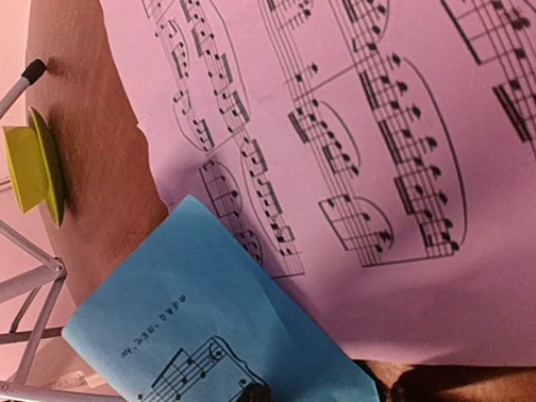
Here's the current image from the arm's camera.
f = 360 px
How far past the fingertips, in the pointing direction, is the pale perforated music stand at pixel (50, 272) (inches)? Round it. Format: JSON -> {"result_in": 7}
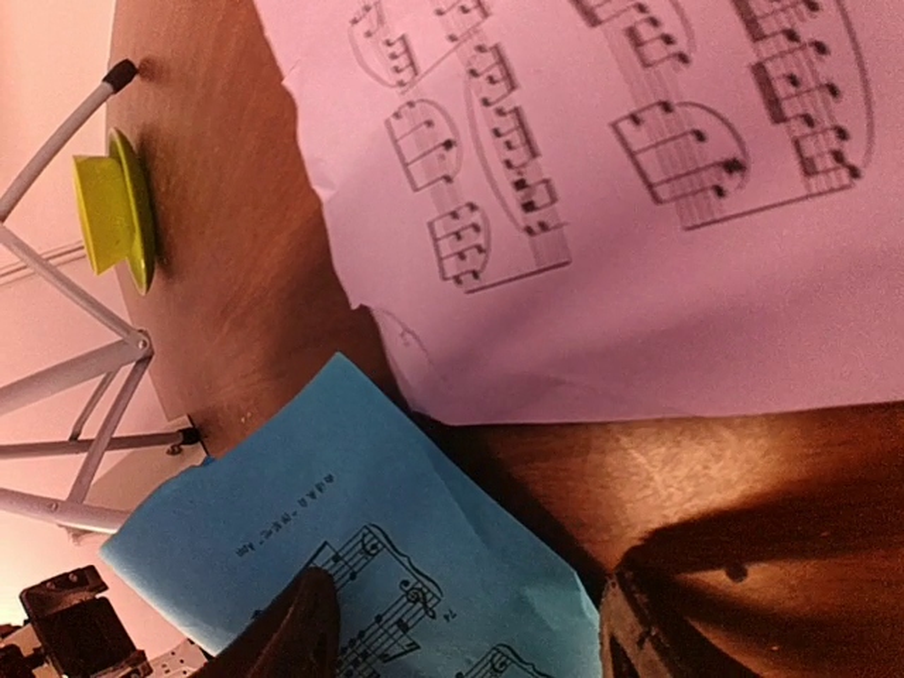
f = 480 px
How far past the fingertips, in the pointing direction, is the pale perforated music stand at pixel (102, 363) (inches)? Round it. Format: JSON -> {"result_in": 7}
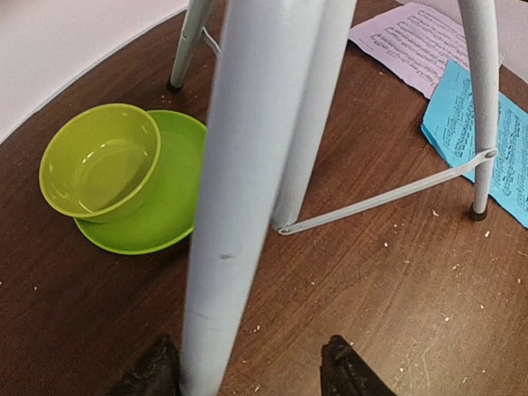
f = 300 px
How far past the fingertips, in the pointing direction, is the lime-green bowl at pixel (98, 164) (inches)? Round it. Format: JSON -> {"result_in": 8}
